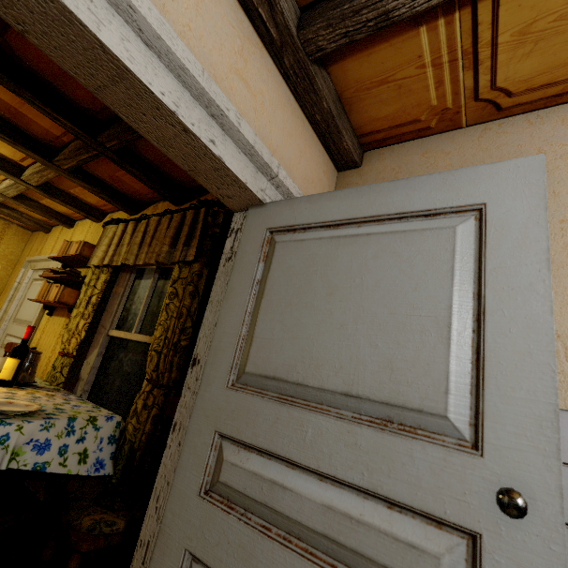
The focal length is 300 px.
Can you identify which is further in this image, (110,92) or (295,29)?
(295,29)

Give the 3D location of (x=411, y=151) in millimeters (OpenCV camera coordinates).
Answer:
(795, -822, 1851)

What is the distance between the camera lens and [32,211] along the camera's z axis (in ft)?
13.7

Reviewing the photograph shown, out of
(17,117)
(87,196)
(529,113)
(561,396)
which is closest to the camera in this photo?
(561,396)

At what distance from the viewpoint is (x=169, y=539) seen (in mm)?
1044

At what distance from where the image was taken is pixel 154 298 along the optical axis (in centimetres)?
284

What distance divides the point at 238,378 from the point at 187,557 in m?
0.59

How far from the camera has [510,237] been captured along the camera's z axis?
0.82 m

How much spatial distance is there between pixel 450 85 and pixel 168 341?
7.58 feet

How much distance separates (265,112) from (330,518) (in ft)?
5.22

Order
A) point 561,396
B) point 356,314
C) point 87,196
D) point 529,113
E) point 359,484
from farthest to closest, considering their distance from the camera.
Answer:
point 87,196 > point 529,113 > point 561,396 > point 356,314 > point 359,484

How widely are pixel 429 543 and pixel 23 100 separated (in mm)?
3187

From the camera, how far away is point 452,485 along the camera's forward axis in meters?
0.70

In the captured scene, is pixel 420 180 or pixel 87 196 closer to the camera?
pixel 420 180

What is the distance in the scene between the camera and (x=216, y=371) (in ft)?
3.95

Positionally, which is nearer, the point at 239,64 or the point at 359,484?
the point at 359,484

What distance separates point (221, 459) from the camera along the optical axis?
1.06m

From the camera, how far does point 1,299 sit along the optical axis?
5.03 meters

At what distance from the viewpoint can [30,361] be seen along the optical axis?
8.29ft

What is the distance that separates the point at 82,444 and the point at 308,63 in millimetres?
2501

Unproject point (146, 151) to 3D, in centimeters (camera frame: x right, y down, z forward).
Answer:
(-116, -112, 257)

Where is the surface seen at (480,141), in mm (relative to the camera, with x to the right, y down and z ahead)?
(1085, -788, 1638)

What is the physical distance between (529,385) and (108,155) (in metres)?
3.03
